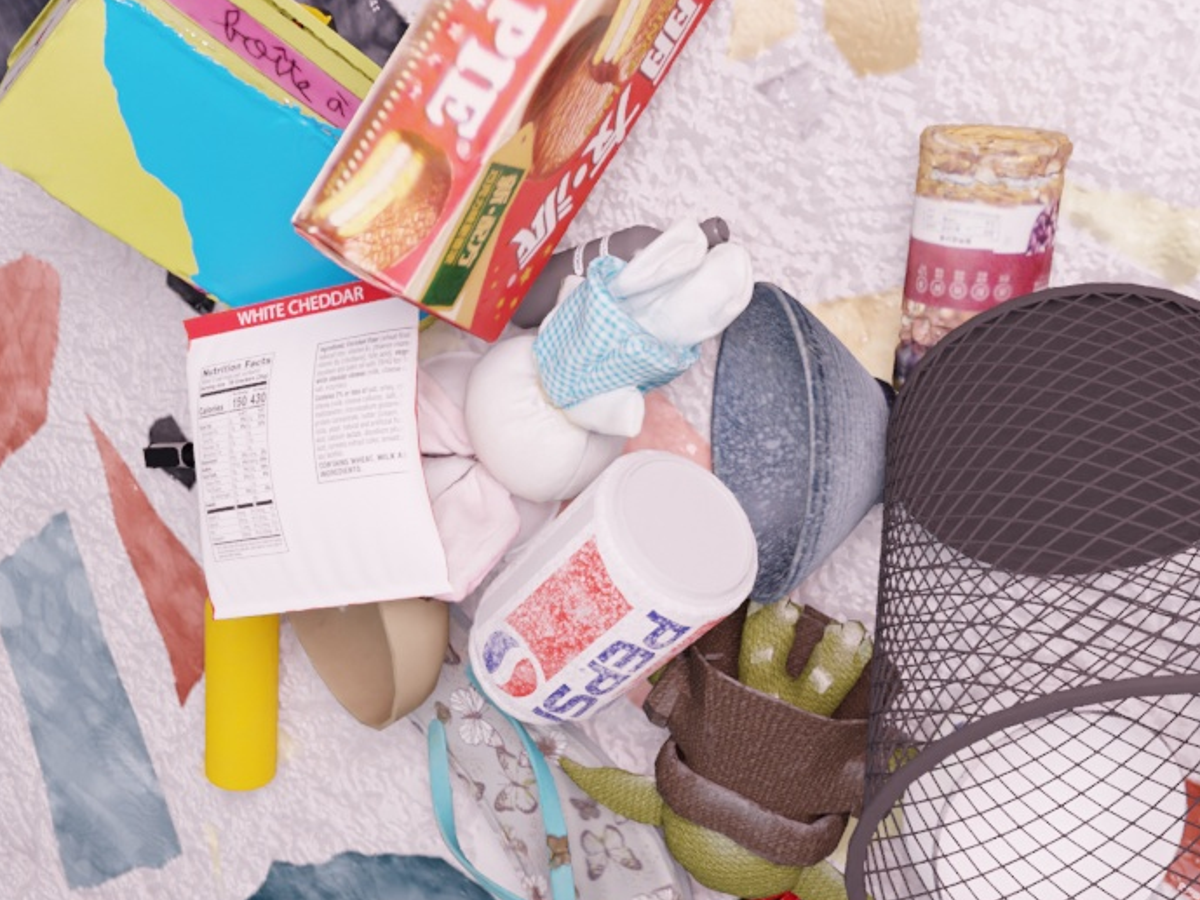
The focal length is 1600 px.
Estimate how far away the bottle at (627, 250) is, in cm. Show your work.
Edge pixels: (512, 318), (726, 221)
Physical size: about 10.8 cm
Apparent size = sqrt((726 - 512)^2 + (318 - 221)^2) = 235 px
Distance from the camera = focal length * physical size / apparent size = 1600 * 10.8 / 235 = 73.5 cm
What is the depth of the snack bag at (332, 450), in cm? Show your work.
Edge pixels: (292, 296), (330, 608)
Physical size: about 14.2 cm
Apparent size = sqrt((330 - 292)^2 + (608 - 296)^2) = 314 px
Distance from the camera = focal length * physical size / apparent size = 1600 * 14.2 / 314 = 72.4 cm
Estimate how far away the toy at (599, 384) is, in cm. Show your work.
Edge pixels: (428, 493), (725, 225)
Physical size: about 18.2 cm
Apparent size = sqrt((725 - 428)^2 + (493 - 225)^2) = 400 px
Distance from the camera = focal length * physical size / apparent size = 1600 * 18.2 / 400 = 72.8 cm
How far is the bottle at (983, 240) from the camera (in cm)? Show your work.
Edge pixels: (929, 126), (898, 386)
Physical size: about 10.4 cm
Apparent size = sqrt((929 - 898)^2 + (386 - 126)^2) = 262 px
Distance from the camera = focal length * physical size / apparent size = 1600 * 10.4 / 262 = 63.5 cm
